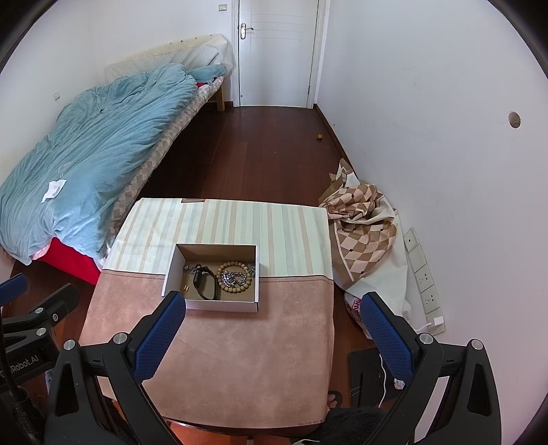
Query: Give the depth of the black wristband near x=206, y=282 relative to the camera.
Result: approx. 43.4 cm
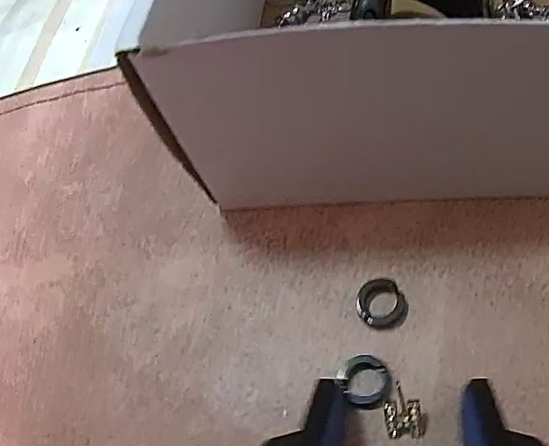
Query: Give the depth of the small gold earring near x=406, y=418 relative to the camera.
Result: approx. 12.0 cm
